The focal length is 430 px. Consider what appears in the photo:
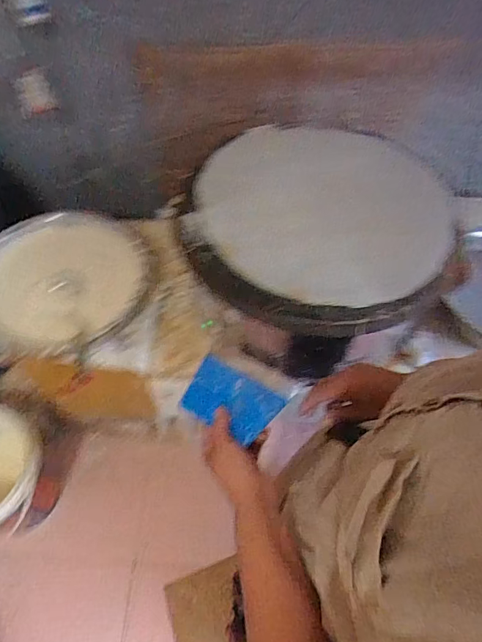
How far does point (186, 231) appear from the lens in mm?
808

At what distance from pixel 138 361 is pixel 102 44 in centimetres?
66.9

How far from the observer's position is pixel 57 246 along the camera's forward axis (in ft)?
3.307

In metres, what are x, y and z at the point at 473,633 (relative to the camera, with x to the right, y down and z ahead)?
(0.099, 0.134, 0.186)

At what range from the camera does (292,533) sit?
0.481 m

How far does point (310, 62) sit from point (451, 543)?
0.944m

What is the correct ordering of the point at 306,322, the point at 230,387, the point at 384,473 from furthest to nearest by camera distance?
the point at 306,322 → the point at 230,387 → the point at 384,473

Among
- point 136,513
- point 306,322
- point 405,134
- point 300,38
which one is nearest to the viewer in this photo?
point 306,322

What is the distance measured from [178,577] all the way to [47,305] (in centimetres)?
85.6

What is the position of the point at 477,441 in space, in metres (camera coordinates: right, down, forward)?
(0.137, 0.070, 0.252)

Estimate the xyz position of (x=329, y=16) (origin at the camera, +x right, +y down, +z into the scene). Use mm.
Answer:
(162, -558, 794)

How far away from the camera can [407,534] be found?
0.248m

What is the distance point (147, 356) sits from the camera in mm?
983

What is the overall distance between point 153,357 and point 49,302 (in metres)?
0.261

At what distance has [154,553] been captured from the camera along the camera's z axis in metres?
1.276

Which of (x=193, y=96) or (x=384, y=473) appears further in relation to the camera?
(x=193, y=96)

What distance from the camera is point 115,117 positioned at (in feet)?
3.604

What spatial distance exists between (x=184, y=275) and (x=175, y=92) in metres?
0.427

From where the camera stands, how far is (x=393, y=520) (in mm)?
260

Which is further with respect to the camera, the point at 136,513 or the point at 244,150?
the point at 136,513

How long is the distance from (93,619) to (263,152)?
1.329 metres

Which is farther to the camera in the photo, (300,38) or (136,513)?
(136,513)

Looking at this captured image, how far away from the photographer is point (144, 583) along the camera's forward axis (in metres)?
1.247
